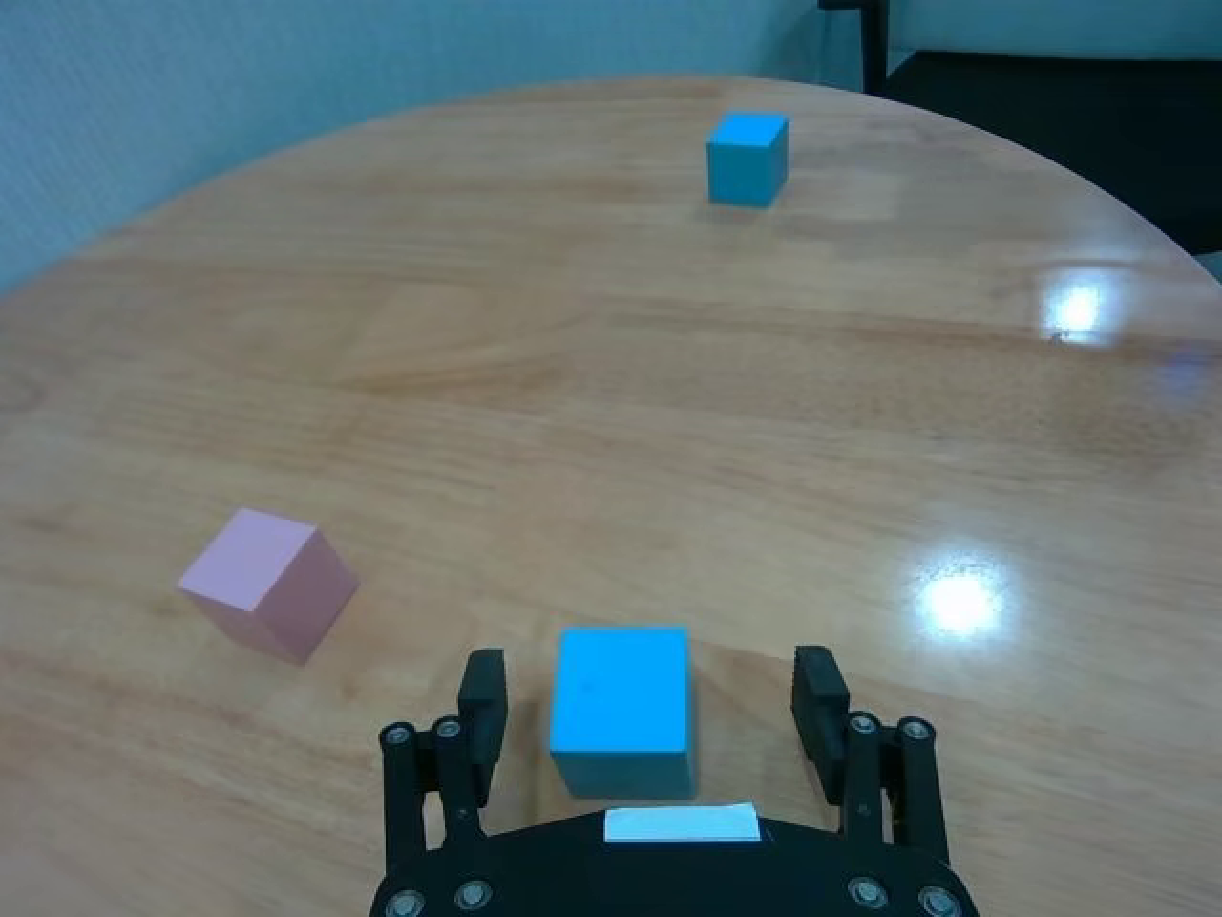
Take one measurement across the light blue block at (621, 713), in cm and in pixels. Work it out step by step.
Actual span ~ 3.1 cm
Edges: (550, 713), (694, 713)
Apparent span = 694 - 550 = 144 px
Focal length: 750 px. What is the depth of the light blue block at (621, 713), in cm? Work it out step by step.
Depth = focal length * actual span / apparent span = 750 * 3.1 / 144 = 16.1 cm
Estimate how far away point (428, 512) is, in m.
0.255
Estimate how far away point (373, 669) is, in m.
0.216
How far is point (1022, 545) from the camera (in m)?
0.210
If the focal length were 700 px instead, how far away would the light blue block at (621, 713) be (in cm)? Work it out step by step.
Depth = focal length * actual span / apparent span = 700 * 3.1 / 144 = 15.1 cm
